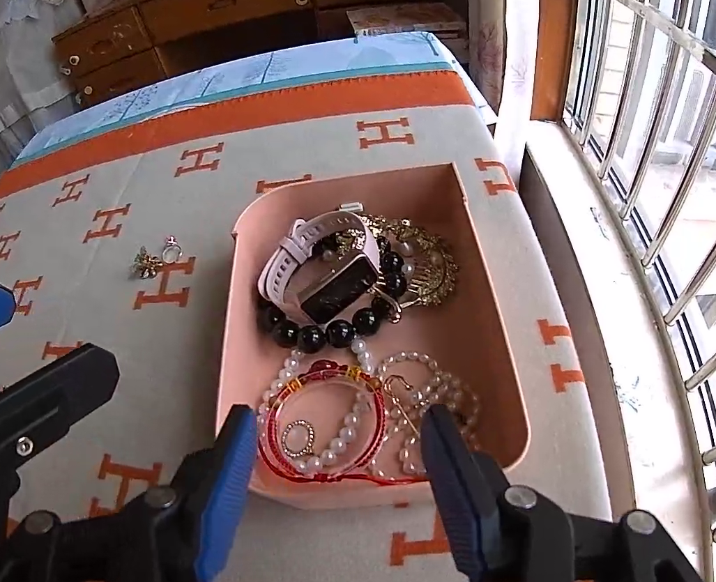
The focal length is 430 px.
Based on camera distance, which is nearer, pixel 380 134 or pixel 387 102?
pixel 380 134

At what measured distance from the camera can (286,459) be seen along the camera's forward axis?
0.19m

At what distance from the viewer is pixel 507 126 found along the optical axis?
30.45 inches

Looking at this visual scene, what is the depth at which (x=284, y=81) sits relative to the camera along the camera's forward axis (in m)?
0.45

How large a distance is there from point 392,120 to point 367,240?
0.646ft

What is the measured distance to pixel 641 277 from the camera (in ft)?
2.05

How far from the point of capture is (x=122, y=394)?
234 mm

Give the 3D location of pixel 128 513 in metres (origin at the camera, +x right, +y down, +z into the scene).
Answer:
(-0.044, 0.043, 0.065)

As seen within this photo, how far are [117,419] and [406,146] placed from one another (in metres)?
0.29

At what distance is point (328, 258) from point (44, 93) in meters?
1.45

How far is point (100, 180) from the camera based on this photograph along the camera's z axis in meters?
0.39

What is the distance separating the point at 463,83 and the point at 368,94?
3.96 inches

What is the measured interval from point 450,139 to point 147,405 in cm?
30.2

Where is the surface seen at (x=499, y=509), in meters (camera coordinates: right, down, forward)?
(0.028, 0.043, 0.073)

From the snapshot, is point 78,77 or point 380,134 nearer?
point 380,134

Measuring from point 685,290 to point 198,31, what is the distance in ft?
4.28

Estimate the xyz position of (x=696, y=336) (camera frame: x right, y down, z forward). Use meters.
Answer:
(0.534, 0.066, 0.513)

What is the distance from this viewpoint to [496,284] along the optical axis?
24.6cm

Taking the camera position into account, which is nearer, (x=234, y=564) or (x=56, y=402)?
(x=56, y=402)

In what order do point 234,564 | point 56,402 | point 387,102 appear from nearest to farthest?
point 56,402 → point 234,564 → point 387,102

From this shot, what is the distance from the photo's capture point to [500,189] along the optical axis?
29.2cm

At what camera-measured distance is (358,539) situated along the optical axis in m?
0.17

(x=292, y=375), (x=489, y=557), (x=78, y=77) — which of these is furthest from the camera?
(x=78, y=77)
